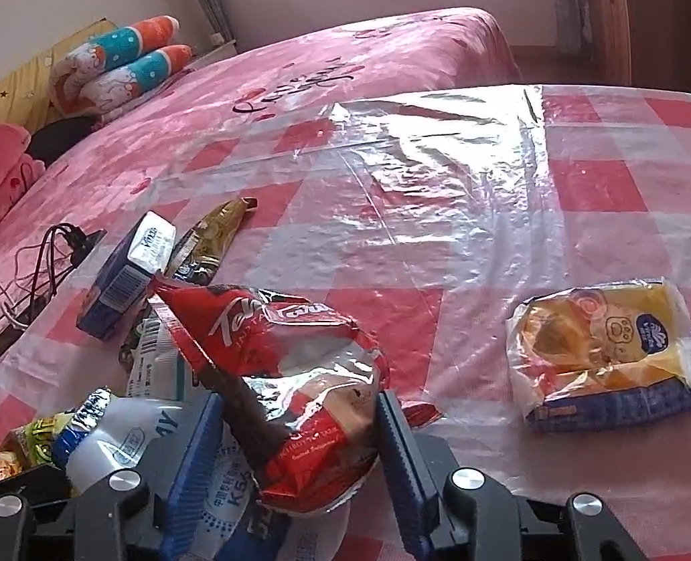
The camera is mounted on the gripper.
In this image, the depth of the red snack bag located at <280, 370> is roughly 116 mm.
The camera sees the spot at <615, 257> at a depth of 163 mm.
From the lens, the spot at <418, 467> is about 80 mm away.
Measured from the camera, the spot at <221, 236> is 259 mm away.
